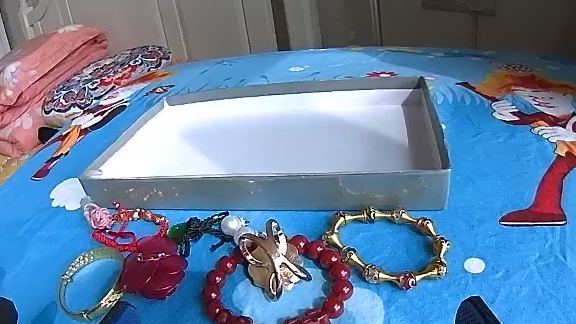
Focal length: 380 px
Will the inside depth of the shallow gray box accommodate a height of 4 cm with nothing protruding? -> nope
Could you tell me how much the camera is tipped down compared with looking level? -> roughly 31°
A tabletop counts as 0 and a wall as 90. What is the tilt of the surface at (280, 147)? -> roughly 2°
